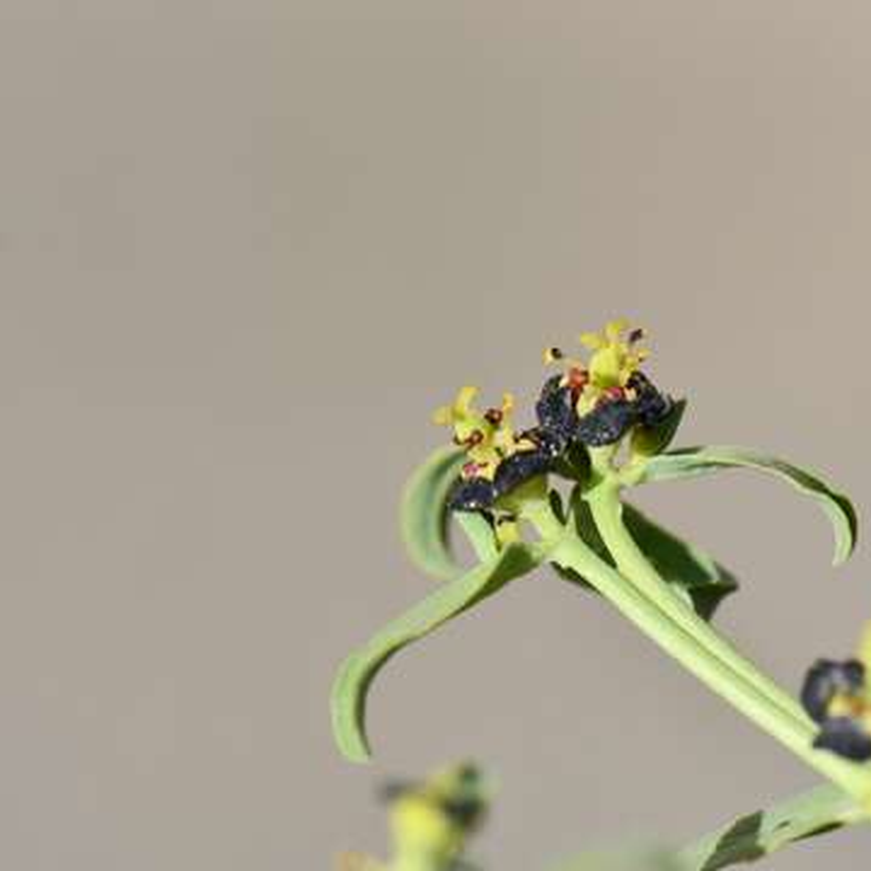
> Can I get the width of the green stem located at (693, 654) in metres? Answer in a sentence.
Edge to edge, the green stem located at (693, 654) spans 0.001 metres.
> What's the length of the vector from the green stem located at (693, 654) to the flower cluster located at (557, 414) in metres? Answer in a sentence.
Going straight from the green stem located at (693, 654) to the flower cluster located at (557, 414) covers 0.020 metres.
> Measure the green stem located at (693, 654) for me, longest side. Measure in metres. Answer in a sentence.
The length of the green stem located at (693, 654) is about 0.017 metres.
